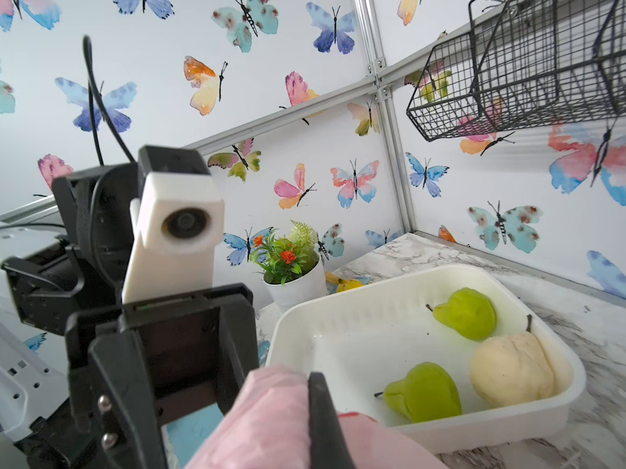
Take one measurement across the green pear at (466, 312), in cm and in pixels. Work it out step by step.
Real size ≈ 6.2 cm
Edges: (456, 330), (479, 292)
Apparent size = √((479 − 456)² + (330 − 292)²) = 44 px
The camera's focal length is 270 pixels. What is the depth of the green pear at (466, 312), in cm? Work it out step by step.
Distance = focal length × real size ÷ apparent size = 270 × 6.2 ÷ 44 = 38.0 cm
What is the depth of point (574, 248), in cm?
43.8
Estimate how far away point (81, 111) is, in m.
0.55
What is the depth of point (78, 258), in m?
0.20
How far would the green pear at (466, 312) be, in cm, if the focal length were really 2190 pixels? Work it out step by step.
Distance = focal length × real size ÷ apparent size = 2190 × 6.2 ÷ 44 = 308.6 cm
